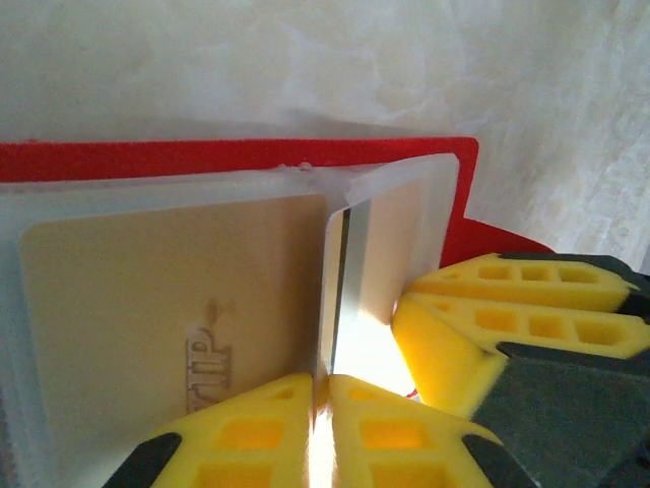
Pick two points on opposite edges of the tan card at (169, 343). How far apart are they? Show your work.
True span: about 5.4 cm
Endpoints: (37, 357), (315, 328)
Span in pixels = sqrt((315 - 37)^2 + (357 - 328)^2) = 280 px
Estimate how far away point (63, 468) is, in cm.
6.3
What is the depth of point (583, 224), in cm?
26.6
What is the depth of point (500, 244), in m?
0.150
